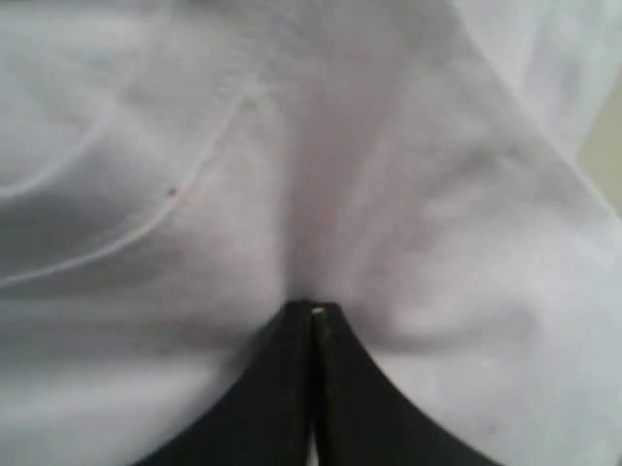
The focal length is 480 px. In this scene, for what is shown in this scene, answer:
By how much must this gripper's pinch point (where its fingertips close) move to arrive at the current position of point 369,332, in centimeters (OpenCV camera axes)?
(1.4, 0.0, 0.7)

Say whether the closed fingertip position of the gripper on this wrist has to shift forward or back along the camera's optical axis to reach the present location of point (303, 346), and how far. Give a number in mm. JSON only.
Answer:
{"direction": "back", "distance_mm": 26}

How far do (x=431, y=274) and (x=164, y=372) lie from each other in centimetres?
7.2

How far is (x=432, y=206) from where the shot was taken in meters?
0.12

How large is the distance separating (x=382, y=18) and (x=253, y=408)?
0.268ft

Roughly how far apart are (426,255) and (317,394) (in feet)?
0.16

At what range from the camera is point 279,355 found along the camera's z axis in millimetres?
89

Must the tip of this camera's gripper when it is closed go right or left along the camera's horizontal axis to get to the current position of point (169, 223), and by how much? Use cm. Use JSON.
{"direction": "left", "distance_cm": 3.0}

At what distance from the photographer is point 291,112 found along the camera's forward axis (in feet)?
0.34

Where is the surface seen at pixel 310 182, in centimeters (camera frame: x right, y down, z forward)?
(0.0, -0.7, 11.2)

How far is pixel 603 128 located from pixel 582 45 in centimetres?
2.6

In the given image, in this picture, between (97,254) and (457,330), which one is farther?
(457,330)

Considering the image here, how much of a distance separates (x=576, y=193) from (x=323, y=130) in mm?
82

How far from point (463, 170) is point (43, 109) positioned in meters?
0.10

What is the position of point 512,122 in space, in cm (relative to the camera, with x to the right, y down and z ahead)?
(5.3, -2.3, 12.5)

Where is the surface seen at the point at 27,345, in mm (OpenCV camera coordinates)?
(-57, 27, 97)

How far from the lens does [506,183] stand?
131 millimetres

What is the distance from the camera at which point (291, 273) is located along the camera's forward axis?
116 millimetres

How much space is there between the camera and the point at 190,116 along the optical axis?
0.10 meters

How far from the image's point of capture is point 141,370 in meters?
0.11

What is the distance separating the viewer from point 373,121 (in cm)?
11.3

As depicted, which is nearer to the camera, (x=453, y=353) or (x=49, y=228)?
(x=49, y=228)

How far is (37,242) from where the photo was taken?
9.1cm

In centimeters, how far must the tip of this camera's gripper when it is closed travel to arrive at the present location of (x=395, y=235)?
3.3

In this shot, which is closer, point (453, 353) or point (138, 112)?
point (138, 112)
